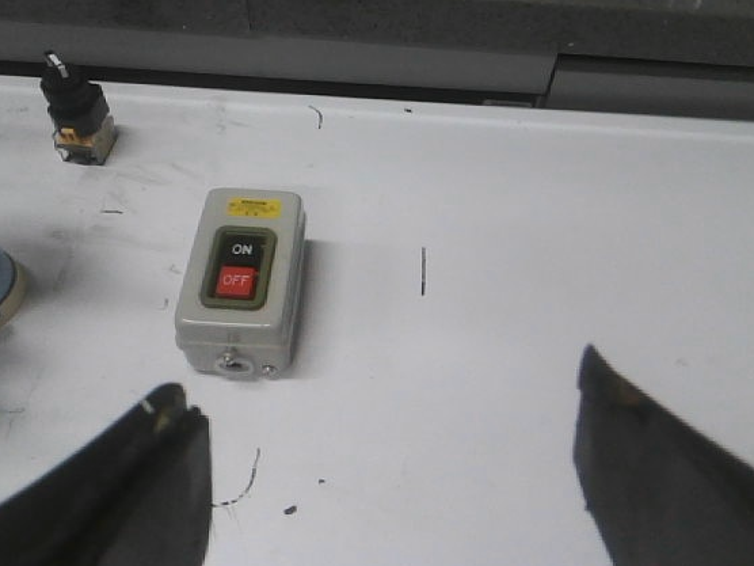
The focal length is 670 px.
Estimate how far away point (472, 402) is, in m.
0.364
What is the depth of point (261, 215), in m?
0.375
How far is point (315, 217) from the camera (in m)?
0.444
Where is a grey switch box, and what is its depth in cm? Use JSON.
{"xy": [237, 303], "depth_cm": 33.4}
